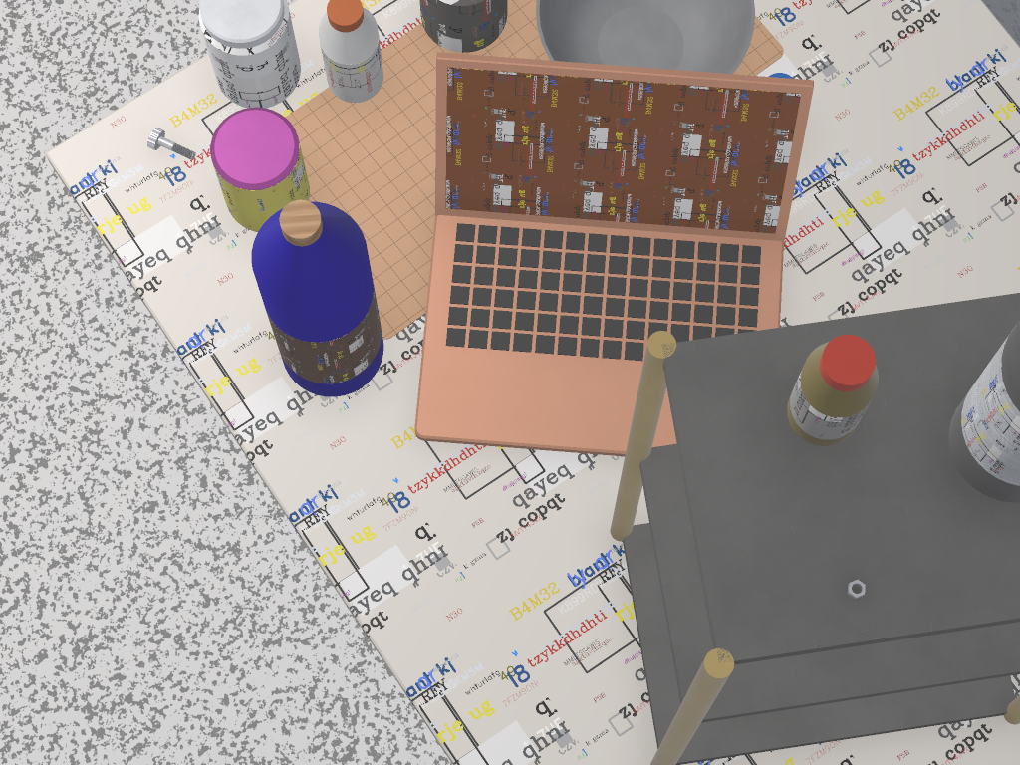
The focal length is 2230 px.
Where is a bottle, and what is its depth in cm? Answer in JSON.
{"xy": [833, 390], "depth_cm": 126.3}
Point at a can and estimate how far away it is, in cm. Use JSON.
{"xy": [258, 164], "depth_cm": 183.8}
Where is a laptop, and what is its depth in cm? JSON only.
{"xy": [594, 238], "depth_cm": 192.3}
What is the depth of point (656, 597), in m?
1.83
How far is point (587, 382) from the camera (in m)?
1.89
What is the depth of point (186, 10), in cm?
271.6
